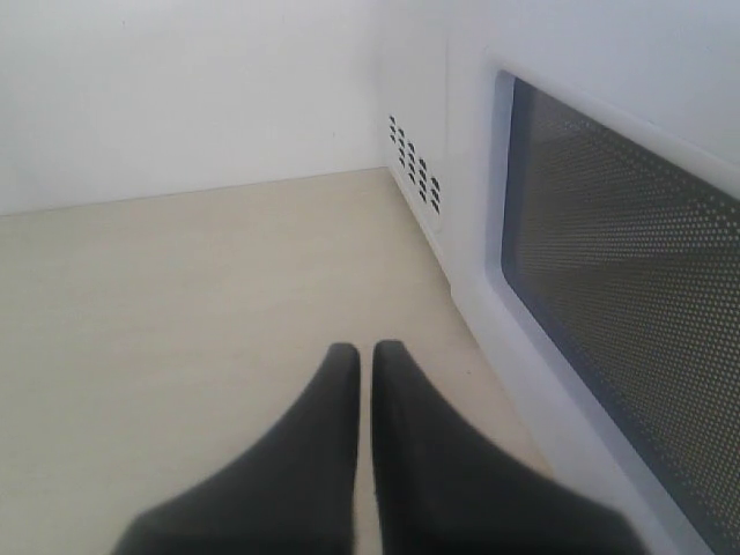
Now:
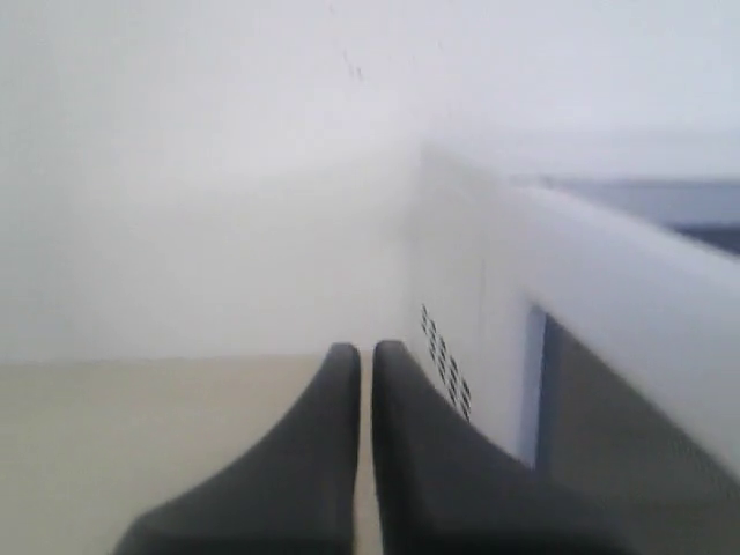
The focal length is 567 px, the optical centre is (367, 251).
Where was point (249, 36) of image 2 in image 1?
out of view
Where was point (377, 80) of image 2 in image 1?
out of view
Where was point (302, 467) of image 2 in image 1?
on the gripper
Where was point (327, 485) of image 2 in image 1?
on the gripper
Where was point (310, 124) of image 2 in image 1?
out of view
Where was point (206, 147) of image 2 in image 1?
out of view
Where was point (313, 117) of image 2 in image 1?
out of view
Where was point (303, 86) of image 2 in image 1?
out of view
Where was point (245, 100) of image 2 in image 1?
out of view
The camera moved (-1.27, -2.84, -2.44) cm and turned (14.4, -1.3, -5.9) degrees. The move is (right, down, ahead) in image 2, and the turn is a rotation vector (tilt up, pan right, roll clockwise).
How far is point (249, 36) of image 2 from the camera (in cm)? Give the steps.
In image 1: out of view, so can't triangulate
Estimated depth ≈ 45.8 cm
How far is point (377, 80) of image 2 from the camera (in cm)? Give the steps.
In image 1: out of view, so can't triangulate
Estimated depth ≈ 47.2 cm
